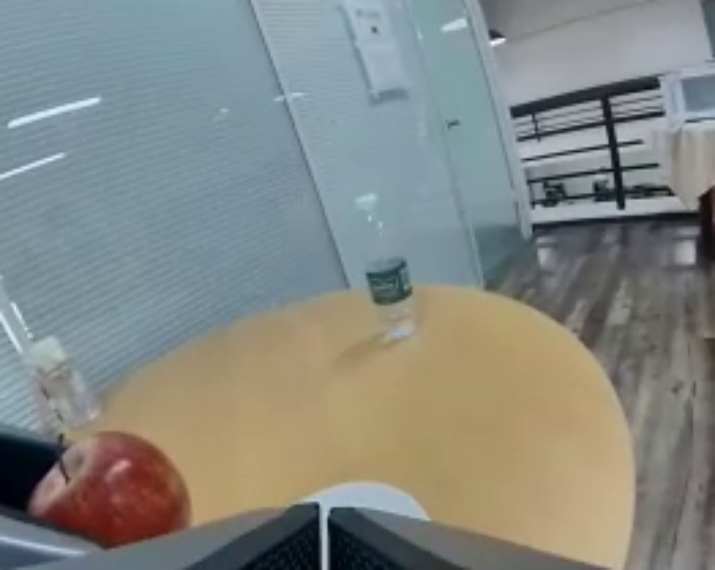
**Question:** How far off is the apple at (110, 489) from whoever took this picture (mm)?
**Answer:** Approximately 142mm.

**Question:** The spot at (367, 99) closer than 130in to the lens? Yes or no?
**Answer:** Yes.

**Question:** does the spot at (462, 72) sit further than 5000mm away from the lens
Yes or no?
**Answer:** No.

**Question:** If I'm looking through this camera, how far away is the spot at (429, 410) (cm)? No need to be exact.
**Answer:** Approximately 47cm.

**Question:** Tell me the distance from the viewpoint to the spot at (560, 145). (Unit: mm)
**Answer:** Approximately 3322mm.

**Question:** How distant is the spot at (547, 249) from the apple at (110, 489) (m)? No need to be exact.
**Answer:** Approximately 3.07m.

